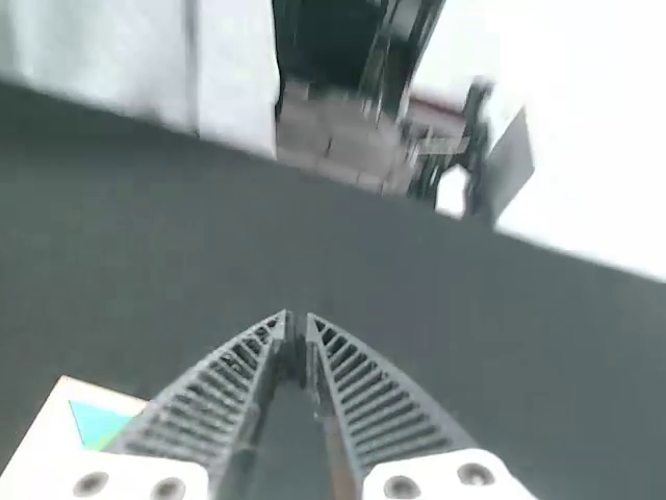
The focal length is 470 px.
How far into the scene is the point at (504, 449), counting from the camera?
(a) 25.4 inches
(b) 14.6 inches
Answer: b
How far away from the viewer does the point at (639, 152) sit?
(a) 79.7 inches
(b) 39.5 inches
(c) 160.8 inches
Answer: b
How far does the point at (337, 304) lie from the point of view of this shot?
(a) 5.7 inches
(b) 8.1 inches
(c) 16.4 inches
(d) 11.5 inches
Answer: c
